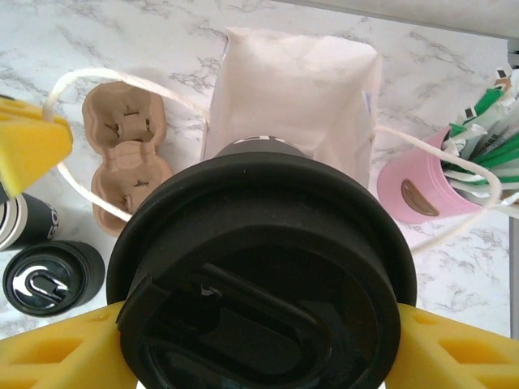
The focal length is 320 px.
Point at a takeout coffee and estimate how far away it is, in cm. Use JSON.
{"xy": [259, 284], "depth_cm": 7.4}
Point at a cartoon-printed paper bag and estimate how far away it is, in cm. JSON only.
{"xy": [292, 89], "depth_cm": 27.4}
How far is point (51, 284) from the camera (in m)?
0.363
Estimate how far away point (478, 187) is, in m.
0.308
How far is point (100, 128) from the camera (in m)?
0.429
